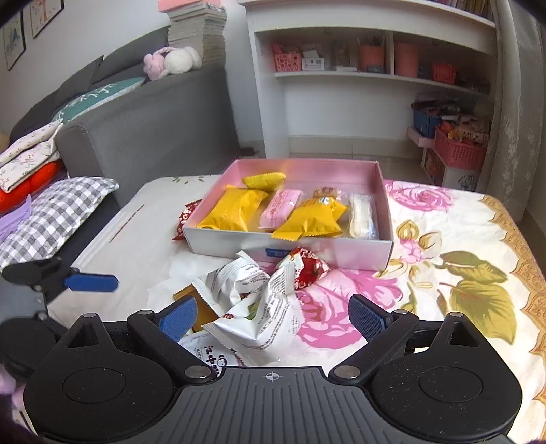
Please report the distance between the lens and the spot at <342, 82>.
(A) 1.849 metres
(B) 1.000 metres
B
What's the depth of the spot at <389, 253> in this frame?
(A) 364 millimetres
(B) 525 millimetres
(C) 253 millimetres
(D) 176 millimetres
C
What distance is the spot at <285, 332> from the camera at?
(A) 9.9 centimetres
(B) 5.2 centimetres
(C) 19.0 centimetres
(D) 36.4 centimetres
C
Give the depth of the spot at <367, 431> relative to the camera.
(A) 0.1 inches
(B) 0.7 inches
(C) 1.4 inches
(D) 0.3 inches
C
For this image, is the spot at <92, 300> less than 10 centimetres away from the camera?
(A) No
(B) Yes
A
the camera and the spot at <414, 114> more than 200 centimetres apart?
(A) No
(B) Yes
A
